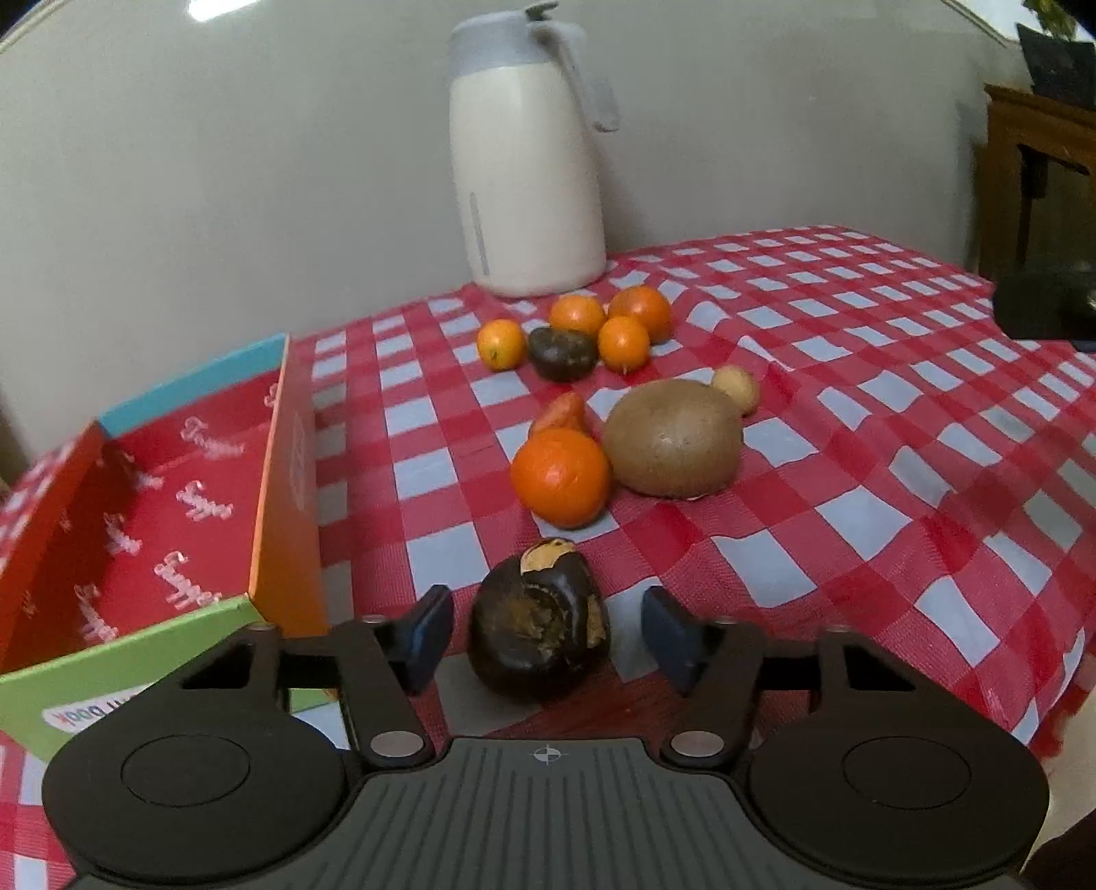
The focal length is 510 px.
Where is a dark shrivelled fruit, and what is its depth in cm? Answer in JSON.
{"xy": [538, 628], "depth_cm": 14.2}
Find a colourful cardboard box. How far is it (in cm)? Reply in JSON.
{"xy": [162, 532], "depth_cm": 23.2}
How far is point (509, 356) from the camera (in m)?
0.31
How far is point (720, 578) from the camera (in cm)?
16.6
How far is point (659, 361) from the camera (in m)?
0.31
